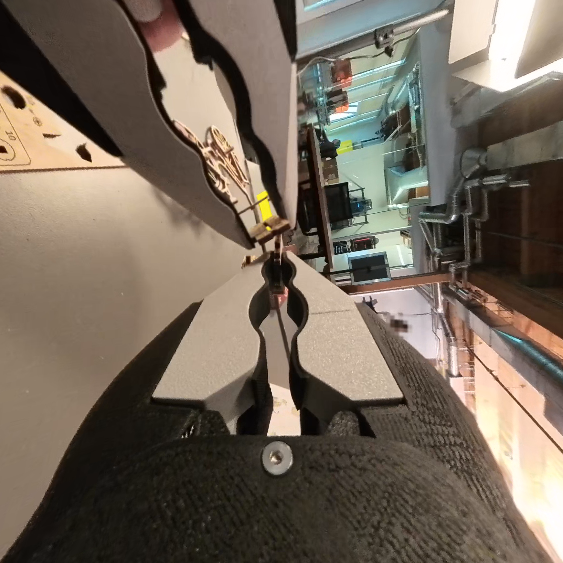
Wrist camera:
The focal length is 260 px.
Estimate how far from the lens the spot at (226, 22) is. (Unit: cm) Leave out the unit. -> 7.7
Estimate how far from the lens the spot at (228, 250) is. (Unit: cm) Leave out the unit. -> 32.8
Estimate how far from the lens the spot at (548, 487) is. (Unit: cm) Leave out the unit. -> 421.0
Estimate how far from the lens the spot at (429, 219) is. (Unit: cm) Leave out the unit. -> 496.7
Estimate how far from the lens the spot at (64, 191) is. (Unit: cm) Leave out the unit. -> 13.8
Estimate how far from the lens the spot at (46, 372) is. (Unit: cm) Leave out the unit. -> 12.0
